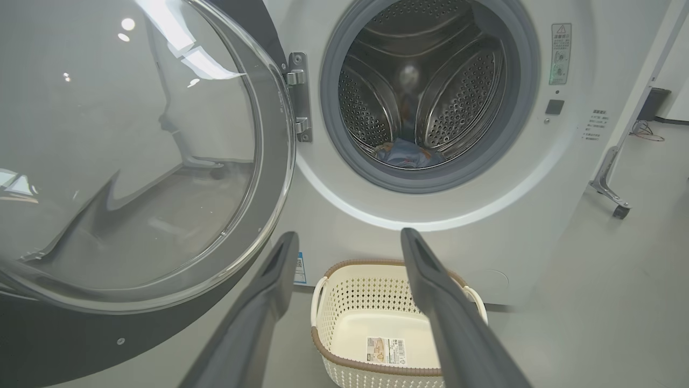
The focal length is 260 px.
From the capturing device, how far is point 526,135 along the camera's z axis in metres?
0.391

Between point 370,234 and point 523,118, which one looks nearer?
point 523,118

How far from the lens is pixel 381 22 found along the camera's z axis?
0.341 m

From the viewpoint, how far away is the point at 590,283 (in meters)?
0.760

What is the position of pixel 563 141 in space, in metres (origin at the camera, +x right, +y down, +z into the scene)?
(0.329, -0.099, 0.389)

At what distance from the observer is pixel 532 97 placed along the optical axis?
36.3 centimetres

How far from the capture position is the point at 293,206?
0.496 m

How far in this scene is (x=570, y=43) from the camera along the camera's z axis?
12.83 inches

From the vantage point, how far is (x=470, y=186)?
0.444m

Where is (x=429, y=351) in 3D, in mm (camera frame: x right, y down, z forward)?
(158, 272, 498)

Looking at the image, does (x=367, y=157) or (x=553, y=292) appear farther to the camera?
(x=553, y=292)

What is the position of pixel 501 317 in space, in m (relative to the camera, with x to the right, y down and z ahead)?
(0.362, 0.256, 0.607)

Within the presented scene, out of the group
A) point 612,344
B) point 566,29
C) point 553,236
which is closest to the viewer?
point 566,29

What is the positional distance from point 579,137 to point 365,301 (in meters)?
0.460

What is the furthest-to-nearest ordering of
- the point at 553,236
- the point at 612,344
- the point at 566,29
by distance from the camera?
the point at 612,344, the point at 553,236, the point at 566,29

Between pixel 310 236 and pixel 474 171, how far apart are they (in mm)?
319

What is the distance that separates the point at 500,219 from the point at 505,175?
7.9 centimetres

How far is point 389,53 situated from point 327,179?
21.4cm

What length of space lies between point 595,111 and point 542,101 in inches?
3.03

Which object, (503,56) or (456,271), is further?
(456,271)

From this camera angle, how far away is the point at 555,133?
0.385 metres

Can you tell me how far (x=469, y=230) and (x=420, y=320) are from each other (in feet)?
0.703

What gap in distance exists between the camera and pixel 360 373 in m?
0.368
